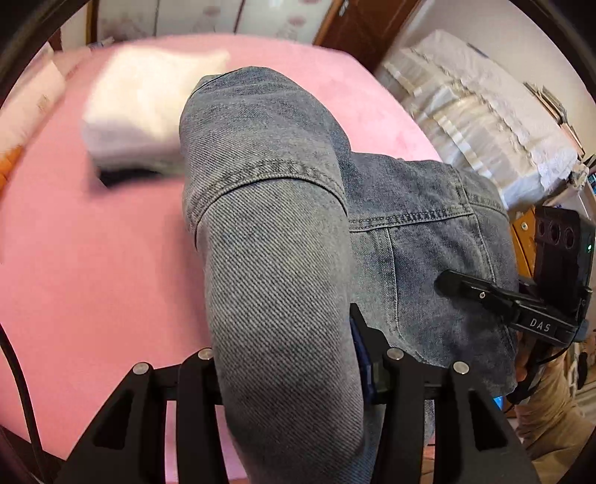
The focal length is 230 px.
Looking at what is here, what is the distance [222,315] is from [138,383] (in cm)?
3.9

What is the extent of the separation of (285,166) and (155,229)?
1.030 ft

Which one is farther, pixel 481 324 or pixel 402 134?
pixel 402 134

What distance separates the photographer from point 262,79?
0.14 m

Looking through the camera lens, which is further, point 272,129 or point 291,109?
point 291,109

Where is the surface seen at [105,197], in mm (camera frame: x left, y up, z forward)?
(348, 101, 304)

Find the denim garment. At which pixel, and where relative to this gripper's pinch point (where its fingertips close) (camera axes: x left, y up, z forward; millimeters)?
[268,231], offset (8, 42, -59)

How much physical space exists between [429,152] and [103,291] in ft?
3.26

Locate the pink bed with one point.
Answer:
(93, 268)

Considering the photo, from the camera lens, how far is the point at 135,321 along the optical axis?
25.1 centimetres

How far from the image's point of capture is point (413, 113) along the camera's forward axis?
1164 mm

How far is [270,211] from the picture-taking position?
74mm

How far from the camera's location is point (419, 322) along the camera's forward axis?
0.15 metres

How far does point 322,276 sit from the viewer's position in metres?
0.07

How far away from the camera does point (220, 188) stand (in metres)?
0.08

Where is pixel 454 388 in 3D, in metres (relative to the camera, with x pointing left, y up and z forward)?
(-0.050, -0.042, 0.049)

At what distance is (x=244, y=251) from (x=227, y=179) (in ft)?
0.10

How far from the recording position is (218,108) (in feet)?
0.37

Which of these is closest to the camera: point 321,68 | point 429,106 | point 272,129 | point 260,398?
point 260,398
